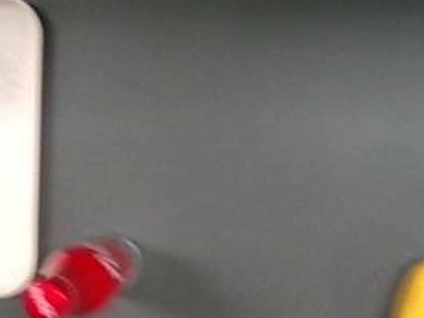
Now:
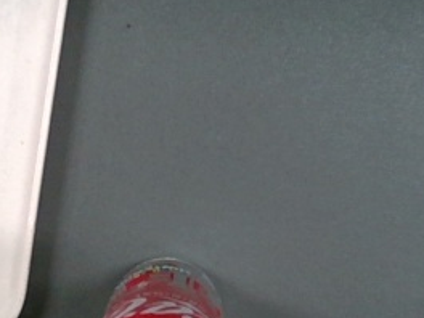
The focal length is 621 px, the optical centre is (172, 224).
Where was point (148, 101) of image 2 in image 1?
[87, 153]
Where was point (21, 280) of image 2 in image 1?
[33, 255]
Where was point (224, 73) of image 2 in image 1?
[124, 133]
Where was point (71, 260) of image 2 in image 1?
[58, 242]
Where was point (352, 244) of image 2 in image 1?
[204, 215]
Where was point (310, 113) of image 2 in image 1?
[172, 148]
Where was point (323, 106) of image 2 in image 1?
[178, 144]
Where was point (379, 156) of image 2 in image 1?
[212, 166]
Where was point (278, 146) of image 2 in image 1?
[157, 168]
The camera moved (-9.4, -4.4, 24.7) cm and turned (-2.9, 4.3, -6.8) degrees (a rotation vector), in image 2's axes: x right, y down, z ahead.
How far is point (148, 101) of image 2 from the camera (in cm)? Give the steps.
Match in image 1: (87, 153)
Lens distortion: small
With the camera's turn undone = (87, 153) rotated by (2.9, -4.3, 6.8) degrees = (49, 107)
Disparity in x = 49 - 148 = -99 px
Pixels from centre = 49 - 172 = -123 px
Depth = (focal length × move right - pixels from centre × move ahead) / disparity = (621 × (-9.4) - (-123) × 24.7) / (-99) = (-5837.4 - (-3038.1)) / (-99) = -2799.3 / (-99) = 28.3 cm
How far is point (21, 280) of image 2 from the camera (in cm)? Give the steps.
Match in image 1: (33, 255)
Lens distortion: small
With the camera's turn undone = (33, 255) rotated by (2.9, -4.3, 6.8) degrees = (-18, 204)
Disparity in y = 204 - 280 = -76 px
Pixels from centre = 204 - 224 = -20 px
Depth = (focal length × move down - pixels from centre × move ahead) / disparity = (621 × (-4.4) - (-20) × 24.7) / (-76) = (-2732.4 - (-494)) / (-76) = -2238.4 / (-76) = 29.5 cm
